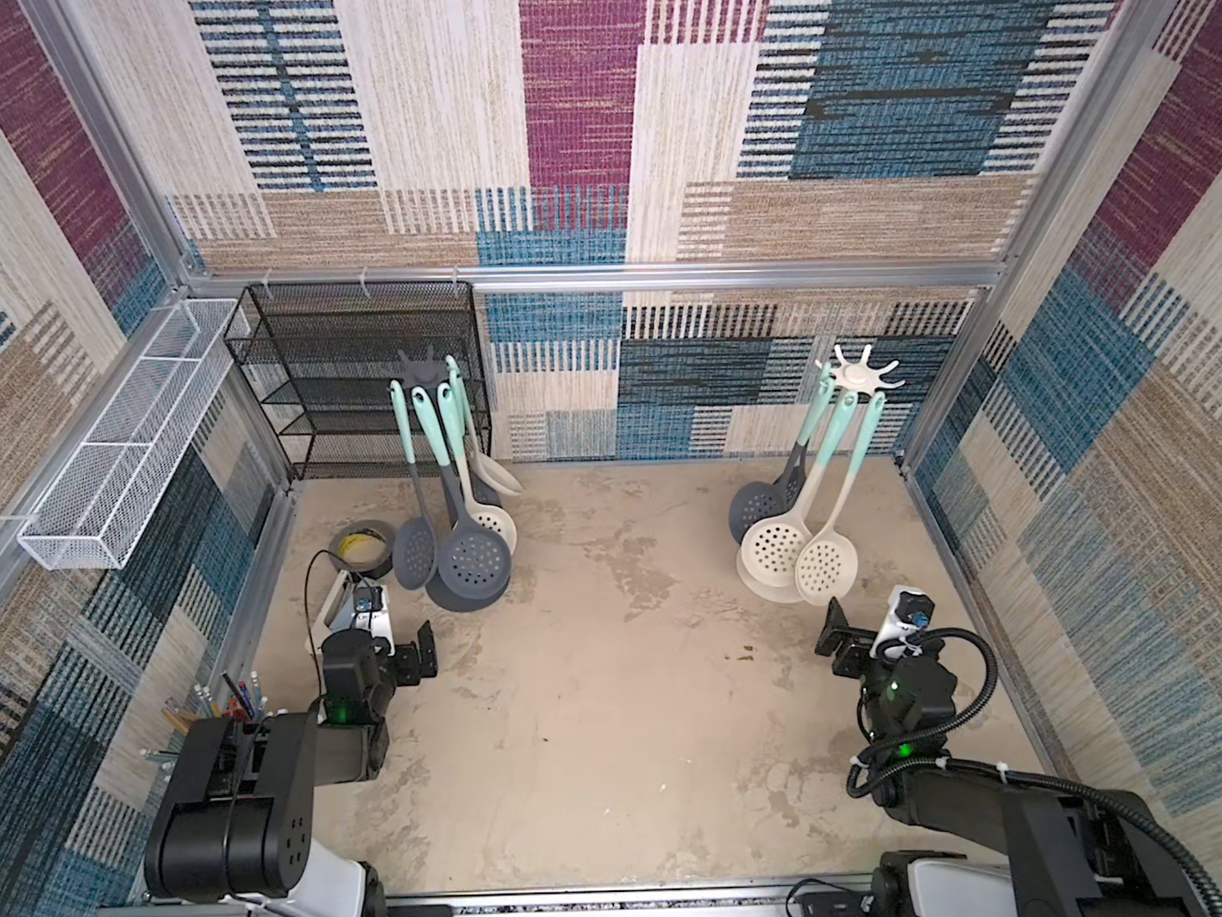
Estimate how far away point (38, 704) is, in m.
0.696
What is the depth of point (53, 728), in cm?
71.7
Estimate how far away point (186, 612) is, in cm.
96.0
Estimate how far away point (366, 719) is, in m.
0.741
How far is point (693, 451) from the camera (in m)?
1.259
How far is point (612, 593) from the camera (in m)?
1.057
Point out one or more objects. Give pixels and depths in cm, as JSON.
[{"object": "grey skimmer", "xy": [416, 546], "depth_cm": 93.4}, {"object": "white skimmer", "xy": [491, 524], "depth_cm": 95.5}, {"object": "grey utensil rack stand", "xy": [425, 373], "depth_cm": 76.2}, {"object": "white skimmer mint handle", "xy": [498, 476], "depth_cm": 106.5}, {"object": "black mesh shelf rack", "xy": [322, 355], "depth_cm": 108.2}, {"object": "grey duct tape roll", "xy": [375, 573], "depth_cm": 106.9}]
